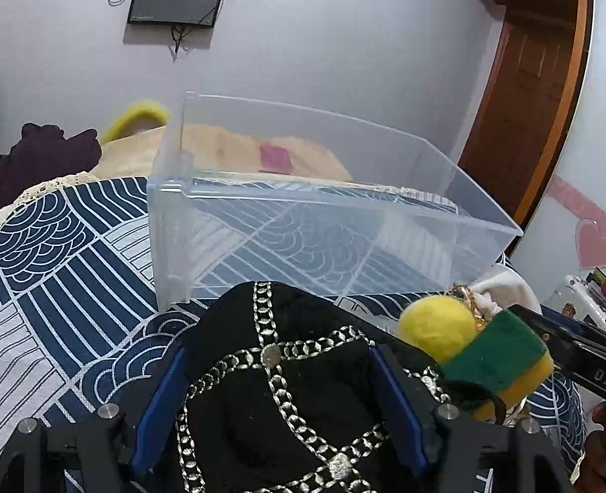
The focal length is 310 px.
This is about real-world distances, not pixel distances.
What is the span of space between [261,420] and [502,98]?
2494 mm

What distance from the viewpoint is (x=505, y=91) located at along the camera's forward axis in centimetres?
165.9

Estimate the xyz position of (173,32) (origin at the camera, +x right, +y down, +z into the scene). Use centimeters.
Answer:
(-56.2, -100.6, 105.7)

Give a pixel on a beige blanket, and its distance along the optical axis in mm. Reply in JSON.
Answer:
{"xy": [230, 145], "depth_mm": 258}

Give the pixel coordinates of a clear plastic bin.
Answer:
[329, 229]

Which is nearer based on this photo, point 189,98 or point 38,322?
point 38,322

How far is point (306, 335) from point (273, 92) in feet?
5.191

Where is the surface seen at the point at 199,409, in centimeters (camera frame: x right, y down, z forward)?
(-3.5, 5.5, 8.9)

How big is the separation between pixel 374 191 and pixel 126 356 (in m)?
0.289

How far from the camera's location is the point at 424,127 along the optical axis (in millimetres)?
1940

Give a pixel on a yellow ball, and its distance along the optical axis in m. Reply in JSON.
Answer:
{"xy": [436, 329], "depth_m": 0.148}

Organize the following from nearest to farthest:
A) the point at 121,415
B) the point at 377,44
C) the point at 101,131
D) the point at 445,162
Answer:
the point at 121,415 < the point at 445,162 < the point at 101,131 < the point at 377,44

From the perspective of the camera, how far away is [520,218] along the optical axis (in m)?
1.129

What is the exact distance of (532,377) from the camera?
104mm

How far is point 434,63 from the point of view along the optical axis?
5.418 ft

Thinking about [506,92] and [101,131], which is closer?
[101,131]

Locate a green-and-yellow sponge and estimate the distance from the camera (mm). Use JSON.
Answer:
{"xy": [498, 364], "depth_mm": 114}

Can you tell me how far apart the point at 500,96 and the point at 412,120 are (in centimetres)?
78.0

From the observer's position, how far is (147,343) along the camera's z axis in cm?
13.2

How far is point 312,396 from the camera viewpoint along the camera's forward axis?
0.093 m

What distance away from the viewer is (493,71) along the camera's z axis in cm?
173.4
